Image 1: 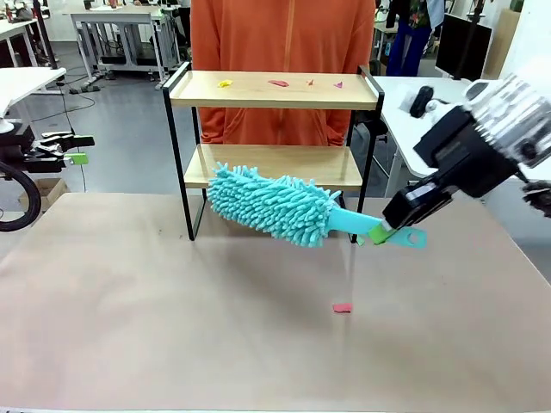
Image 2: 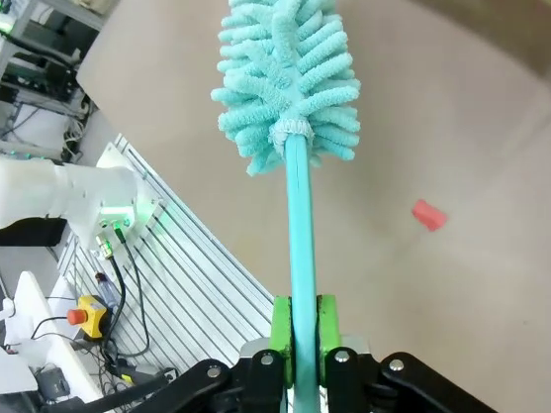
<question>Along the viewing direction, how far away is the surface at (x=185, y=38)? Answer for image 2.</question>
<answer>From where the picture was taken, the surface at (x=185, y=38) is about 22.7 inches away.</answer>
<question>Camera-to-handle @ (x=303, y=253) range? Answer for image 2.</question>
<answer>Looking through the camera, the handle @ (x=303, y=253) is about 5.1 inches away.</answer>
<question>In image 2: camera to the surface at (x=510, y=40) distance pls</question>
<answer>From the look of it, the surface at (x=510, y=40) is 12.6 inches from the camera.</answer>
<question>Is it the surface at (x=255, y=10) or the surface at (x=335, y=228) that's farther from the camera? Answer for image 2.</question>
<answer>Of the two, the surface at (x=255, y=10) and the surface at (x=335, y=228), the farther is the surface at (x=335, y=228).</answer>
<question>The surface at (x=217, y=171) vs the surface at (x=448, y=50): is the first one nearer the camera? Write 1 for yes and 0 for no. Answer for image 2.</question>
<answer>0</answer>
